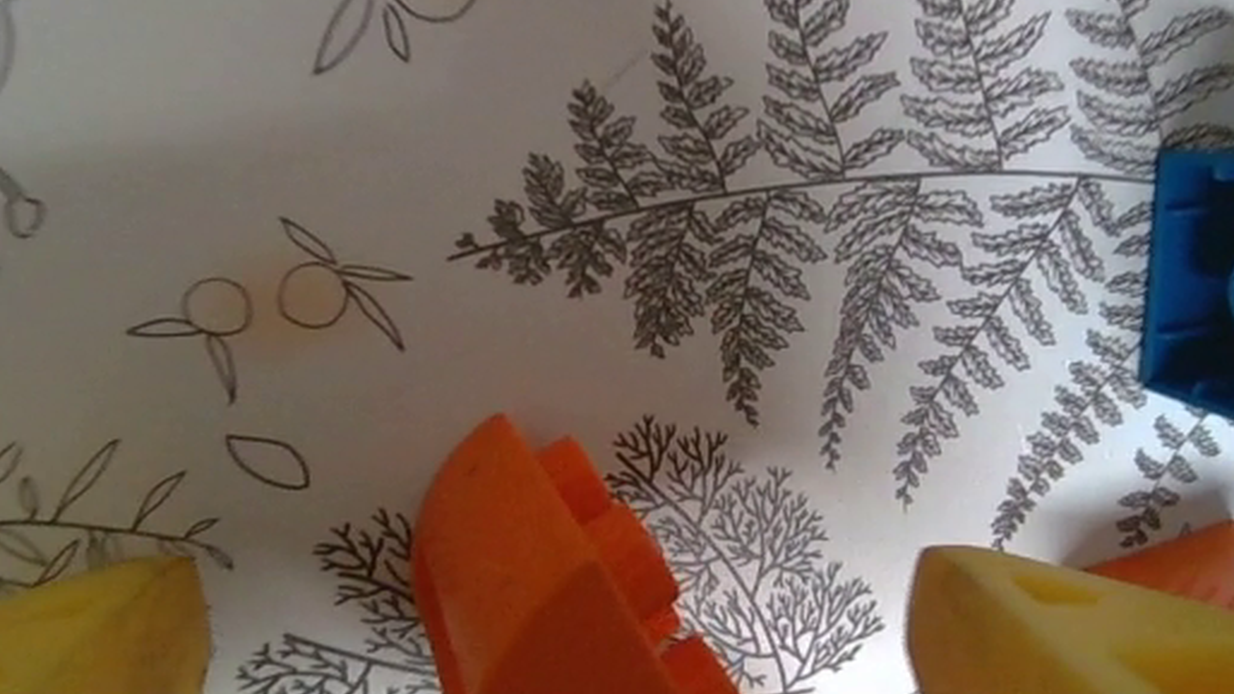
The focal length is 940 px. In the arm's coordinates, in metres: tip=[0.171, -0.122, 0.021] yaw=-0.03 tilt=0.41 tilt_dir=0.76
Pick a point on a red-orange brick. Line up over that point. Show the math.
Red-orange brick: at (565, 647)
Spot straight below the gripper: (556, 593)
Gap right in the picture ≈ -0.004 m
Gap up in the picture ≈ 0.005 m (measured in the arm's xy plane; from this camera angle, the point appears below the landing spot)
Picture right, in the arm's axes = (cos(yaw), sin(yaw)) = (cos(-0.03), sin(-0.03)) = (1.000, -0.030)
Picture up, in the arm's axes = (-sin(yaw), cos(yaw)) = (0.030, 1.000)
Move = gap right · picture right + gap up · picture up = -0.004 · (1.000, -0.030) + 0.005 · (0.030, 1.000) = (-0.004, 0.005) m
Target = tip + move = (0.171, -0.122) + (-0.004, 0.005) = (0.167, -0.117) m
Distance to move = √((-0.004)² + 0.005²) = 0.006 m
Lined up already (within 0.02 m)? 0.006 < 0.02, so yes
